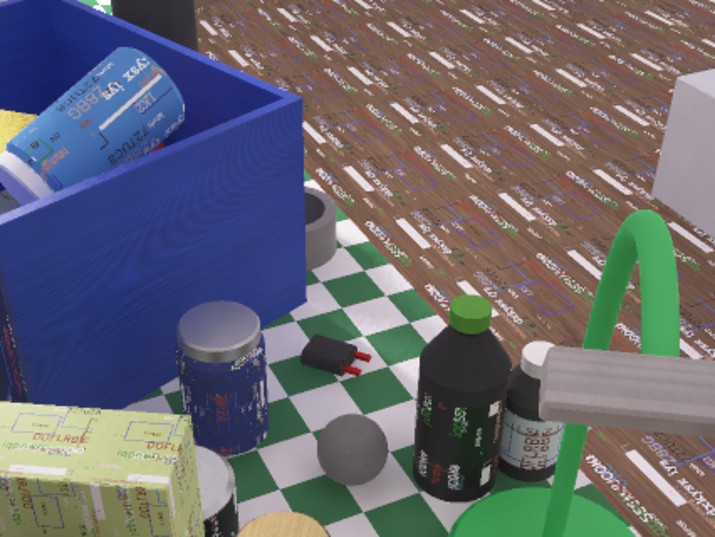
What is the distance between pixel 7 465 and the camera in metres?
0.52

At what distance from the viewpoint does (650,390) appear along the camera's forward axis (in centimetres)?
38.0

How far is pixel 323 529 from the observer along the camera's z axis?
23.48 inches

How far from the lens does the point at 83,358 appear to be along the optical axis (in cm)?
80.5

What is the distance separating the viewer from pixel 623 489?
1.97 meters

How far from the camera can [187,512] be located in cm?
55.5

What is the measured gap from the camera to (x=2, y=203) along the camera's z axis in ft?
3.31

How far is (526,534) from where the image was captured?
0.73 metres
